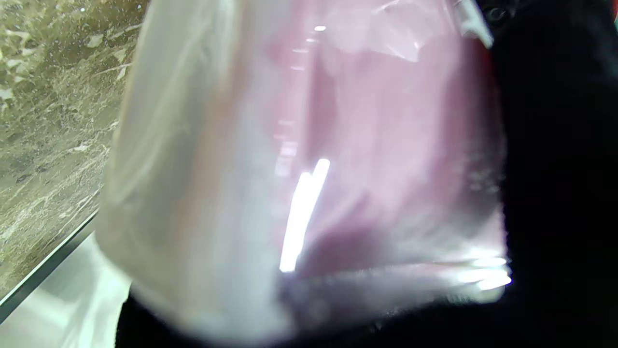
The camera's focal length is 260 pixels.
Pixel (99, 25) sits 19.7 centimeters from the camera.
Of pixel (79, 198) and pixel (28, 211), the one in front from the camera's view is pixel (28, 211).
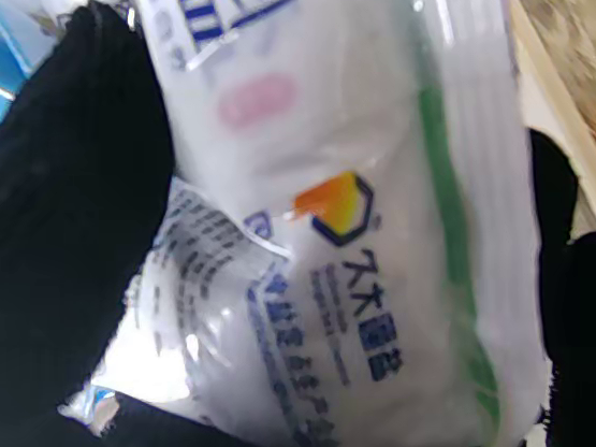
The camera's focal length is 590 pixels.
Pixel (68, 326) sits 6.9 centimeters from the camera.
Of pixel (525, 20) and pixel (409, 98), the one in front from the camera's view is pixel (409, 98).
